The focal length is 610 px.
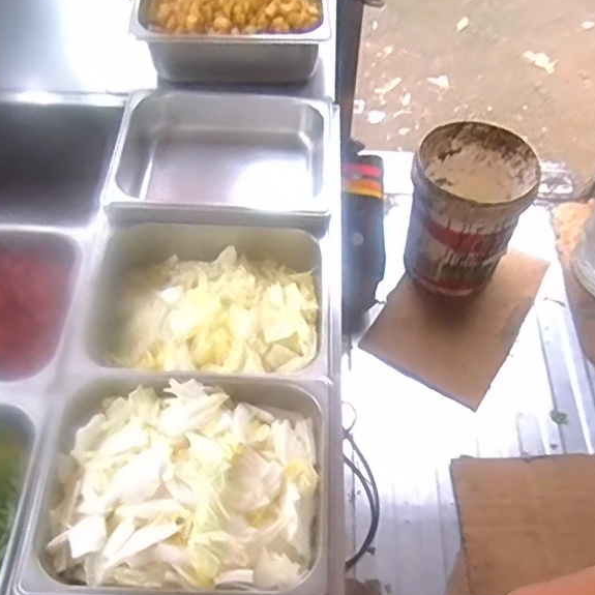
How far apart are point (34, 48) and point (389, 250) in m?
1.078

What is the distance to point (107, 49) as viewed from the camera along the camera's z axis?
134.2cm

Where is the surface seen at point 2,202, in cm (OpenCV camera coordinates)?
(-60.0, -19.1, 128.8)

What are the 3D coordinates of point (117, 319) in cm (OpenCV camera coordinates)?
(-25.8, 3.3, 88.5)

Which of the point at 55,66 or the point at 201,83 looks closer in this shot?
the point at 201,83

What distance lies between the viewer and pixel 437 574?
1268 millimetres

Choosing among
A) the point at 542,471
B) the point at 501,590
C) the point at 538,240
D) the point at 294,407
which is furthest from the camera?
the point at 538,240

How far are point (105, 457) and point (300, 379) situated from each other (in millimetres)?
242

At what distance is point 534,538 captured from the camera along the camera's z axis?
4.352ft

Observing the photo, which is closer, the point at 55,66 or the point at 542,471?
the point at 542,471

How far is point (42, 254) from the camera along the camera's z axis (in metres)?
0.864

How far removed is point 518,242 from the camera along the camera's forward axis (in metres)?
1.912

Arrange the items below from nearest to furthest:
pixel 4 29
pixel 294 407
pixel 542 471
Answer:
pixel 294 407
pixel 542 471
pixel 4 29

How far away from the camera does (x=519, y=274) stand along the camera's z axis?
1728 millimetres

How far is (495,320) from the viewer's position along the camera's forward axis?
162.0 centimetres

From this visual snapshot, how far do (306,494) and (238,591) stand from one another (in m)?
0.127

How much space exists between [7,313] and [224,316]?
284 millimetres

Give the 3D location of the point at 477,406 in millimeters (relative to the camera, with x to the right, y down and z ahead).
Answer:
(452, 273, 1499)

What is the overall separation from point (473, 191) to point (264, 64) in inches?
33.30

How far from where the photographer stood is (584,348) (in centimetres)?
165.1

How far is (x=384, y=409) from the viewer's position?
58.91 inches

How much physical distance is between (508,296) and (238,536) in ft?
4.121

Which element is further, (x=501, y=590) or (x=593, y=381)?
(x=593, y=381)
